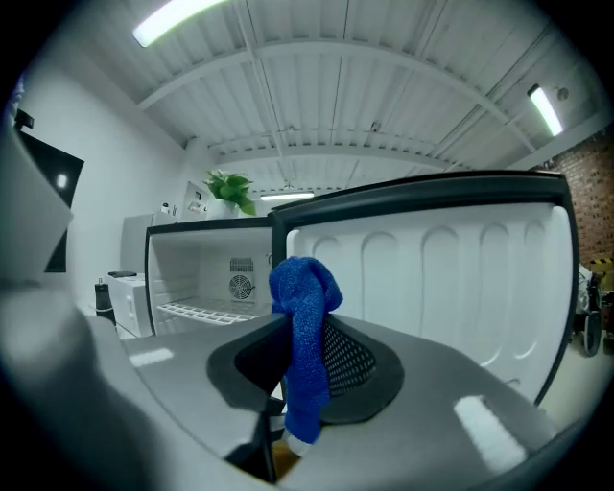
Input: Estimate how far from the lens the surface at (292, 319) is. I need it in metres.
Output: ~0.095 metres
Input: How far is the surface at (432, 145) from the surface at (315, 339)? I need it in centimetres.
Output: ~314.6 centimetres
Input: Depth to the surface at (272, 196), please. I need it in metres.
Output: ~3.207 metres
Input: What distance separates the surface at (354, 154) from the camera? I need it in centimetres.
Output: ~211.9 centimetres
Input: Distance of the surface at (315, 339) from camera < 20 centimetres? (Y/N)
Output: Y
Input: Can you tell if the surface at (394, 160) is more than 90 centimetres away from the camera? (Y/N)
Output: Y
